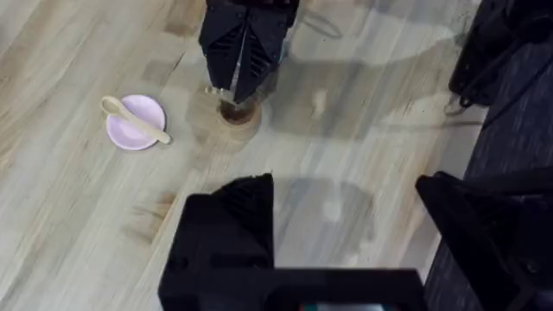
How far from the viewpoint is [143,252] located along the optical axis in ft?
1.369

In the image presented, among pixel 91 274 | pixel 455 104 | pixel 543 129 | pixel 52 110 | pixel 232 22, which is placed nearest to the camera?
pixel 232 22

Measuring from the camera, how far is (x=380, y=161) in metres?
0.454

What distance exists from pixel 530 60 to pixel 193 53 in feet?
4.551

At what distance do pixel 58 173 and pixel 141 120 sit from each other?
13.3 cm

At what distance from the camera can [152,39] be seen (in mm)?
467

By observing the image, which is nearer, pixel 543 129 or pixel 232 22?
pixel 232 22

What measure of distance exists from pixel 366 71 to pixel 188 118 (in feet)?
0.897

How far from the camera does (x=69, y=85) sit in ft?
1.477

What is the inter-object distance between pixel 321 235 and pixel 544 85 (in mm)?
1354

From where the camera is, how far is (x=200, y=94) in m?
0.457

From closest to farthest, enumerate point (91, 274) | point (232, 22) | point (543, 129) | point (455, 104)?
1. point (232, 22)
2. point (91, 274)
3. point (455, 104)
4. point (543, 129)

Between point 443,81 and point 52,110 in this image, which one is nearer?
point 52,110

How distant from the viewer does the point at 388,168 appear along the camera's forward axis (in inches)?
17.84

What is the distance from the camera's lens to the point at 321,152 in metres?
0.452

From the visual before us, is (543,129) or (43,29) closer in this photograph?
(43,29)

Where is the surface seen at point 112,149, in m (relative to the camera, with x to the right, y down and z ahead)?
(-0.224, -0.012, 0.438)

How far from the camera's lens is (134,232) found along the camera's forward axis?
421mm

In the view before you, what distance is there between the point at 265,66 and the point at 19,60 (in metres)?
0.374

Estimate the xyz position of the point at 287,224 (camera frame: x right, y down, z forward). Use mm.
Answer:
(18, 90, 432)

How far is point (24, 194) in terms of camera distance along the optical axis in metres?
0.422

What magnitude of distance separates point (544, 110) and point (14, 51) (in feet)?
5.348

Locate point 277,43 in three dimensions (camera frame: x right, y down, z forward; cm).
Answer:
(0.4, -12.5, 34.3)
